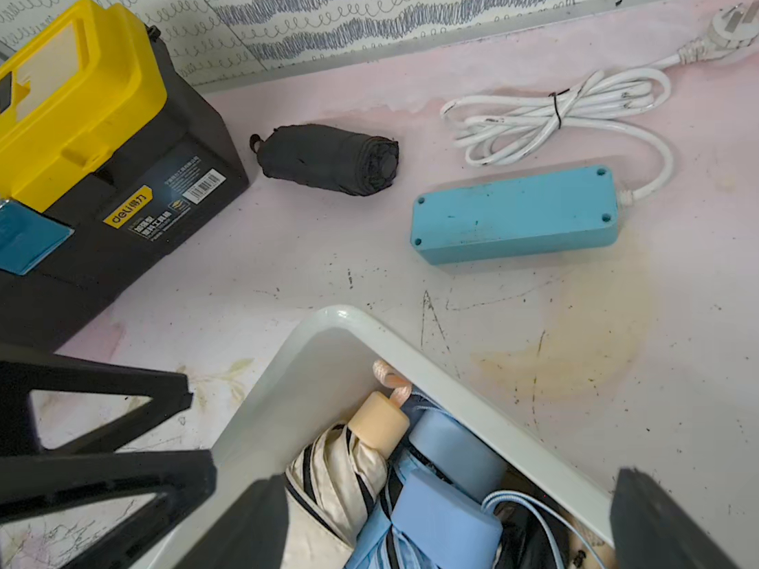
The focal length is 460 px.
[request] Should the TCP slide left or right to align with the white storage box at (x=315, y=385)? Format: JSON
[reply] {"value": "left"}
[request] State whether the teal power strip at (x=557, y=210) appears left or right of the gripper. Format: JSON
[reply] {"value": "right"}
